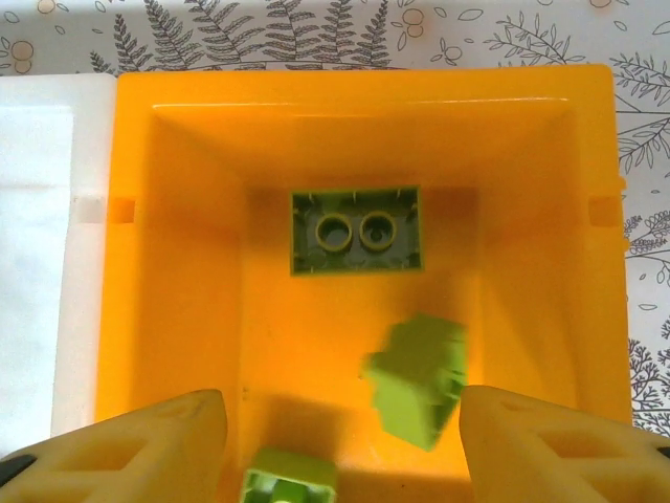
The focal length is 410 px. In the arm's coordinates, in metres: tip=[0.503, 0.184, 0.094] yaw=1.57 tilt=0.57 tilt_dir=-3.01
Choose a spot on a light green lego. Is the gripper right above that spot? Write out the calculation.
Light green lego: pixel (417, 374)
Where the gripper would land: (356, 362)
Offset right in the image: about 0.021 m
Offset up in the image: about 0.001 m
Image right, in the arm's axes = (cos(yaw), sin(yaw)) = (cos(1.57), sin(1.57)) = (0.001, 1.000)
Image up, in the arm's axes = (-sin(yaw), cos(yaw)) = (-1.000, 0.001)
Move = offset right * image right + offset up * image up = 0.021 * (0.001, 1.000) + 0.001 * (-1.000, 0.001) = (-0.001, 0.021) m
Goal = tip + move = (0.503, 0.184) + (-0.001, 0.021) = (0.502, 0.205) m
Distance to move = sqrt((-0.001)^2 + 0.021^2) = 0.021 m
Lined up (within 0.02 m)? 0.021 >= 0.02, so no
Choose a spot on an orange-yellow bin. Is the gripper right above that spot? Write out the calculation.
Orange-yellow bin: pixel (508, 151)
Where the gripper would land: (356, 362)
Offset right in the image: about 0.050 m
Offset up in the image: about 0.069 m
Image right, in the arm's axes = (cos(yaw), sin(yaw)) = (cos(1.57), sin(1.57)) = (0.001, 1.000)
Image up, in the arm's axes = (-sin(yaw), cos(yaw)) = (-1.000, 0.001)
Move = offset right * image right + offset up * image up = 0.050 * (0.001, 1.000) + 0.069 * (-1.000, 0.001) = (-0.069, 0.050) m
Goal = tip + move = (0.503, 0.184) + (-0.069, 0.050) = (0.434, 0.234) m
Distance to move = sqrt((-0.069)^2 + 0.050^2) = 0.085 m
Lined up (within 0.02 m)? 0.085 >= 0.02, so no
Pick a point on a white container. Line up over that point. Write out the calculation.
White container: pixel (54, 254)
Where the gripper would land: (356, 362)
Offset right in the image: about -0.132 m
Offset up in the image: about 0.047 m
Image right, in the arm's axes = (cos(yaw), sin(yaw)) = (cos(1.57), sin(1.57)) = (0.001, 1.000)
Image up, in the arm's axes = (-sin(yaw), cos(yaw)) = (-1.000, 0.001)
Move = offset right * image right + offset up * image up = -0.132 * (0.001, 1.000) + 0.047 * (-1.000, 0.001) = (-0.047, -0.132) m
Goal = tip + move = (0.503, 0.184) + (-0.047, -0.132) = (0.456, 0.052) m
Distance to move = sqrt((-0.047)^2 + (-0.132)^2) = 0.140 m
Lined up before the move (within 0.02 m)? 0.140 >= 0.02, so no
